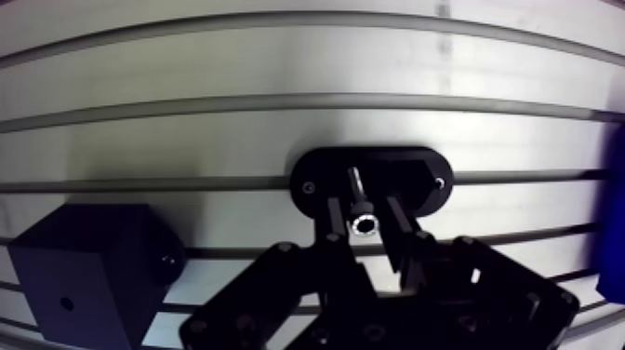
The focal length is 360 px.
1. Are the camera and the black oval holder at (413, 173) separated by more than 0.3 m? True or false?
false
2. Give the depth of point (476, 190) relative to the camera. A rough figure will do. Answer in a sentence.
From the lens, point (476, 190) is about 0.23 m away.
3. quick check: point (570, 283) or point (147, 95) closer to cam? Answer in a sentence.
From the camera's viewpoint, the closer of point (570, 283) and point (147, 95) is point (147, 95).
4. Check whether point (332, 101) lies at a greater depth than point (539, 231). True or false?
false
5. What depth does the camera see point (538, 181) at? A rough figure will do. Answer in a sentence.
In camera coordinates, point (538, 181) has a depth of 0.23 m.
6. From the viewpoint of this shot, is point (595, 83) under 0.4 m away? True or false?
true
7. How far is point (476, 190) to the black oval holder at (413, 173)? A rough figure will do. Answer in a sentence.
The distance from point (476, 190) to the black oval holder at (413, 173) is 0.06 m.
